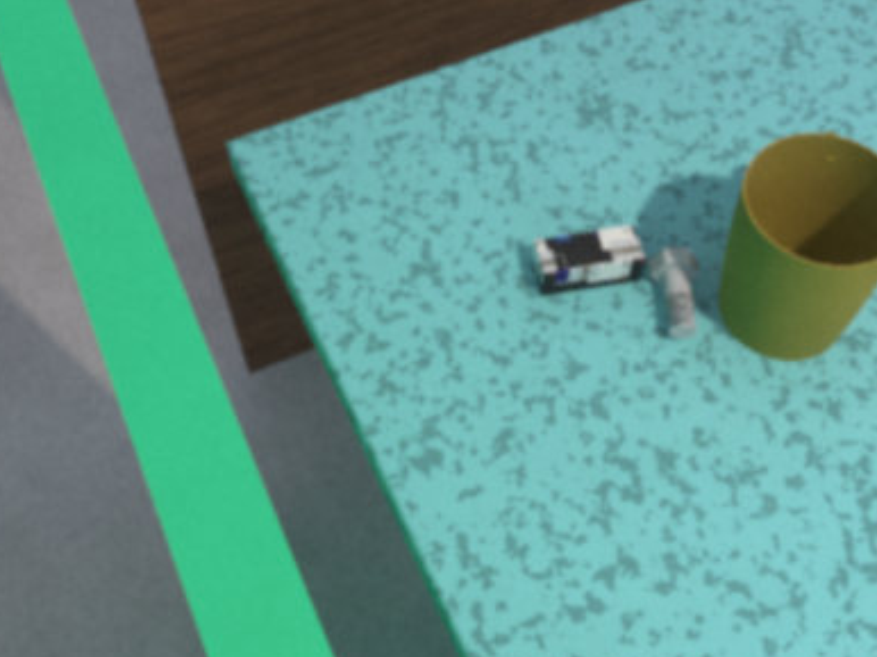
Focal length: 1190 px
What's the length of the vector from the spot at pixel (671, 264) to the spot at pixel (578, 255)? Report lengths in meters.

about 0.05 m

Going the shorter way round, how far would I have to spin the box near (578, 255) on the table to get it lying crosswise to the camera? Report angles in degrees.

about 10°

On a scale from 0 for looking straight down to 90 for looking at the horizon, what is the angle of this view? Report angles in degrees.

about 31°

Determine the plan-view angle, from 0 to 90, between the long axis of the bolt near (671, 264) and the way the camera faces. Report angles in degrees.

about 1°

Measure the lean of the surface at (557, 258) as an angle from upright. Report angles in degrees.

about 89°

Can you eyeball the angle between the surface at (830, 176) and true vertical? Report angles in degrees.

about 2°

